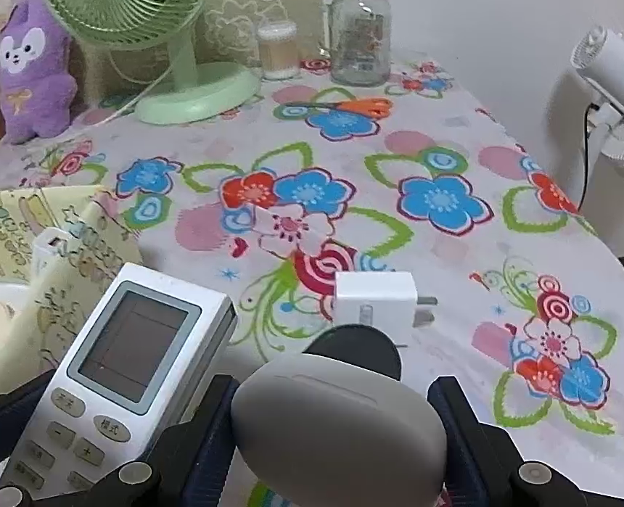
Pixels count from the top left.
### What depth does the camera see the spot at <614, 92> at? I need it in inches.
around 22.0 inches

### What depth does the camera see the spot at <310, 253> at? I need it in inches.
around 12.8 inches

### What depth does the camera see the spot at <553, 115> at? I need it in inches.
around 30.1 inches

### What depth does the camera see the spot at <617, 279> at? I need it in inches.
around 11.1 inches

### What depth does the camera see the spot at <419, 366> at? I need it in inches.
around 9.8 inches

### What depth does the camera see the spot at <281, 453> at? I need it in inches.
around 3.7 inches

